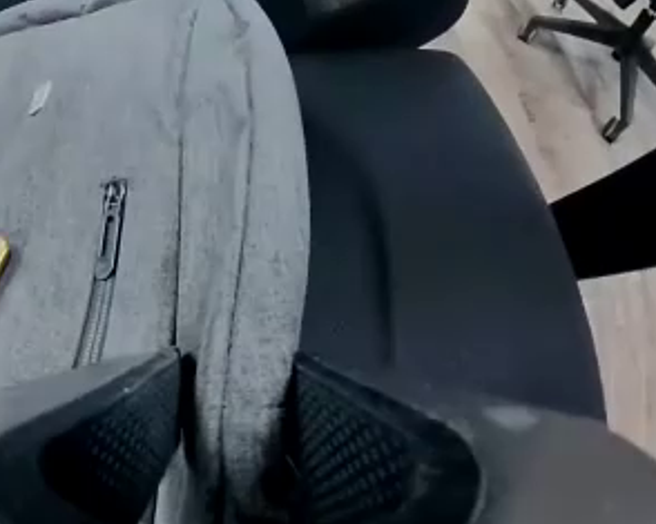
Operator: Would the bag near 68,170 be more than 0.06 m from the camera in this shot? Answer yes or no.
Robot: Yes
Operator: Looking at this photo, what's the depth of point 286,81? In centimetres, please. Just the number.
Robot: 11.2
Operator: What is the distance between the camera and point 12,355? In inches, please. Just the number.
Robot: 4.0
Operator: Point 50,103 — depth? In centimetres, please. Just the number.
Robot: 11.8
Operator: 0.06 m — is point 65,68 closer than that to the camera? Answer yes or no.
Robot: No
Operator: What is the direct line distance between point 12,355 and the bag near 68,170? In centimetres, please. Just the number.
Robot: 8.7
